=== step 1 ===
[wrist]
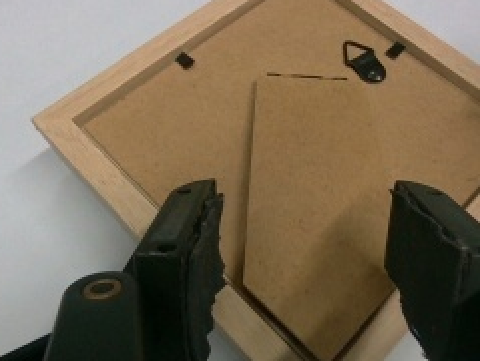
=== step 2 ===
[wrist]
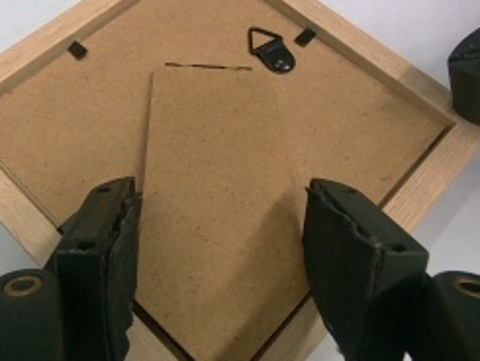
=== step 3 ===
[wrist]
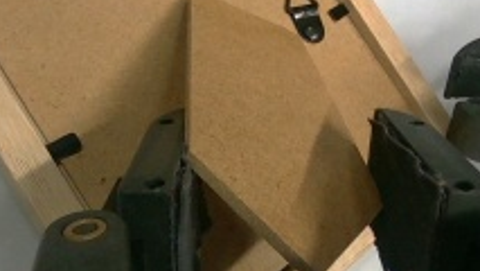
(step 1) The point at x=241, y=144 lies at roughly 13.6cm from the camera.
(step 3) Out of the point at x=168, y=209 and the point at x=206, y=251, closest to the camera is the point at x=168, y=209.
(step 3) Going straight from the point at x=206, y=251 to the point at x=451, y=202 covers 5.5cm.
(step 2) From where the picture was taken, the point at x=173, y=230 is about 9.6cm away.
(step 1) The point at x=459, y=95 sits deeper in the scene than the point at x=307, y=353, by 3.7cm.
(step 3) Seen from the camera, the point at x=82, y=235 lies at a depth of 6.8cm.
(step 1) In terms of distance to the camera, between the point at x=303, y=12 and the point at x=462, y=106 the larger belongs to the point at x=303, y=12.
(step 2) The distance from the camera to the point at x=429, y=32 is 19.3cm.
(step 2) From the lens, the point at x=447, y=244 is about 15.1cm away.
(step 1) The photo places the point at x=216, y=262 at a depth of 9.2cm.
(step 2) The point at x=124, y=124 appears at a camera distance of 12.2cm.
